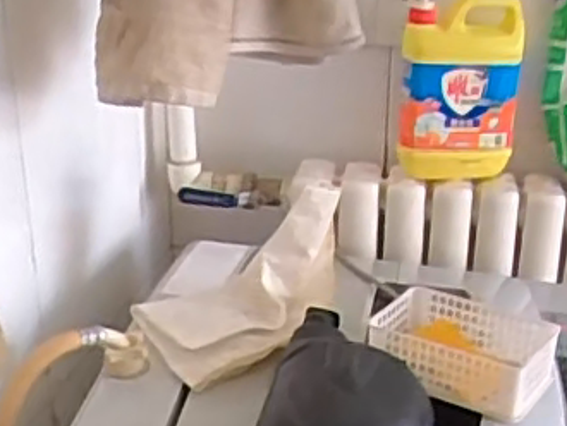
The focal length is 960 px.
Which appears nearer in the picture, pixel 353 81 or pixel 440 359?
pixel 440 359

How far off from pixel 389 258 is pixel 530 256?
0.600ft

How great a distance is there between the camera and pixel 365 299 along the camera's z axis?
3.644ft

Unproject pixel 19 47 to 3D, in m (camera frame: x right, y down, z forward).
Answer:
(-0.246, -0.155, 0.947)

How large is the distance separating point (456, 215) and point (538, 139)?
0.490ft

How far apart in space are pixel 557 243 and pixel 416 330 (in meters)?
0.355

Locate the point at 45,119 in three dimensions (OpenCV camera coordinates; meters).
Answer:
(-0.249, -0.098, 1.054)

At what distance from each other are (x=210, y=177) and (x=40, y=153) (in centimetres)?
24.4

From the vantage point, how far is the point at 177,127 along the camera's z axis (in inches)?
48.52

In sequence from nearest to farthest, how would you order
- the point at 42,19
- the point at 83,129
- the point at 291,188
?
1. the point at 42,19
2. the point at 83,129
3. the point at 291,188

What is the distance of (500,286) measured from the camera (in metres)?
1.168

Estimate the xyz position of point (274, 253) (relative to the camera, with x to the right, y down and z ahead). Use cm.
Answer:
(-0.9, 4.0, 95.7)

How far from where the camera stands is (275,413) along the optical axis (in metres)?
0.773

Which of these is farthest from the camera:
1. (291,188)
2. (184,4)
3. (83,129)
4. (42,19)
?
(291,188)

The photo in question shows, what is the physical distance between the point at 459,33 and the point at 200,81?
16.99 inches

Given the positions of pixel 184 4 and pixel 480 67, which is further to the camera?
pixel 480 67

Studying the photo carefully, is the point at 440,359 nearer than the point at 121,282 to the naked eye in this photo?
Yes

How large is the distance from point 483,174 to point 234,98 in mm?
336

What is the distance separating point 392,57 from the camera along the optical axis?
4.159 ft

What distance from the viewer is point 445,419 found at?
838mm

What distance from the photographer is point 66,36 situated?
998mm

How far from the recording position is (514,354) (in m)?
0.925

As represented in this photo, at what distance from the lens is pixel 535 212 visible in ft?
3.905
